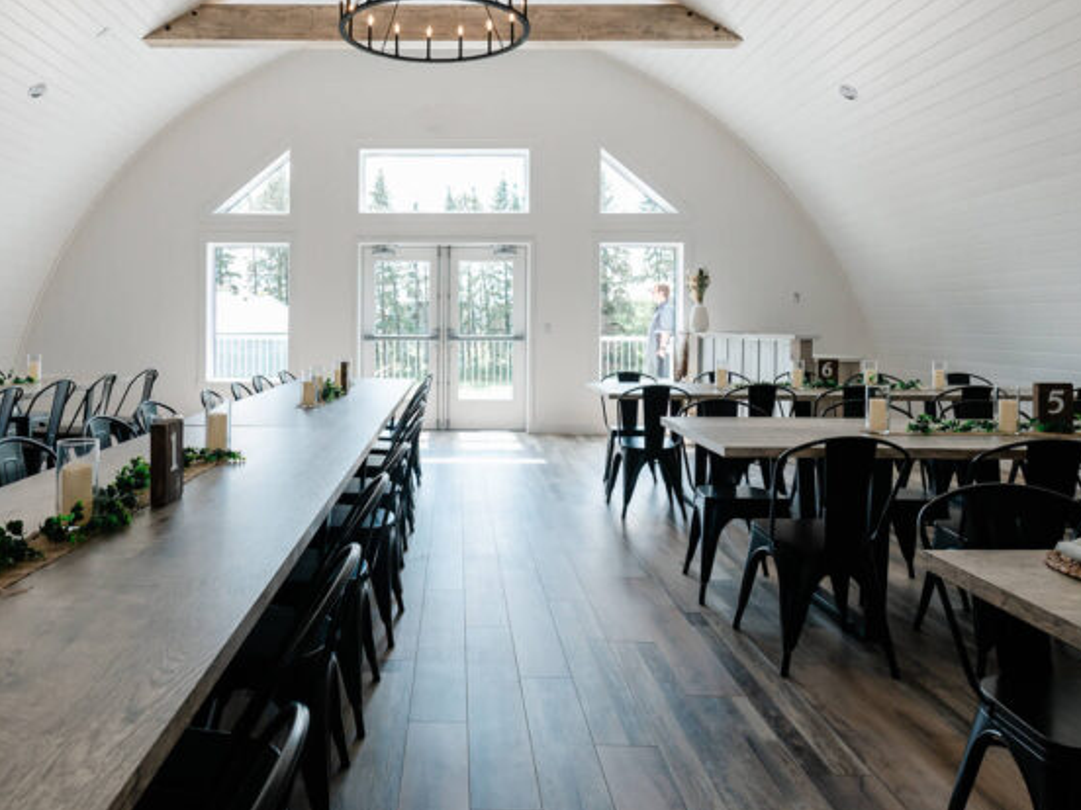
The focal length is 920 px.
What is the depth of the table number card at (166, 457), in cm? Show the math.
Endpoints: (166, 416), (168, 506)
Real size ≈ 22.4 cm
Size in pixels = √((168 - 166)² + (506 - 416)²) = 90 px
Distance = focal length · real size / size in pixels = 920 · 22.4 / 90 = 229.0 cm
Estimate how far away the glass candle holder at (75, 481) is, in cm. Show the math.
Endpoints: (85, 436), (85, 517)
Real size ≈ 18.0 cm
Size in pixels = 517 - 436 = 81 px
Distance = focal length · real size / size in pixels = 920 · 18.0 / 81 = 204.4 cm
